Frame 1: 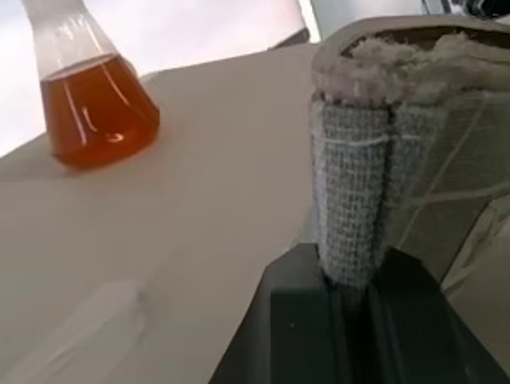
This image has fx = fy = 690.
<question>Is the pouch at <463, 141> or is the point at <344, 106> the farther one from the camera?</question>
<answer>The pouch at <463, 141>.</answer>
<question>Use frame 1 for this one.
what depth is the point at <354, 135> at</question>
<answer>About 7.4 cm.</answer>
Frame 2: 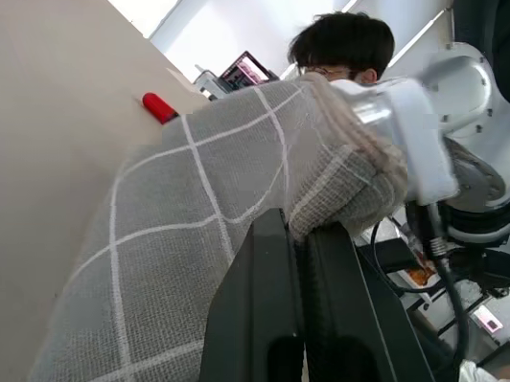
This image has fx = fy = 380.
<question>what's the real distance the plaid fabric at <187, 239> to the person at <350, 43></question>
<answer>About 85.5 cm.</answer>
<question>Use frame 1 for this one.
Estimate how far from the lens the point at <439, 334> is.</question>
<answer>About 6.9 cm.</answer>
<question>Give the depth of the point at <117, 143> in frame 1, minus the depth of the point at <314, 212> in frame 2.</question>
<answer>49.6 cm.</answer>
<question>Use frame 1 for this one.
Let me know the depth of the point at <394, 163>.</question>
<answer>About 7.5 cm.</answer>
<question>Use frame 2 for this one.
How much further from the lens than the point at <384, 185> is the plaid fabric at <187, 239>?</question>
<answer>About 4.5 cm.</answer>
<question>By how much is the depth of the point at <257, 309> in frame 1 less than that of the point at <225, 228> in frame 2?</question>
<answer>4.8 cm.</answer>
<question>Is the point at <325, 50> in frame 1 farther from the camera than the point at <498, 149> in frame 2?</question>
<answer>No.</answer>
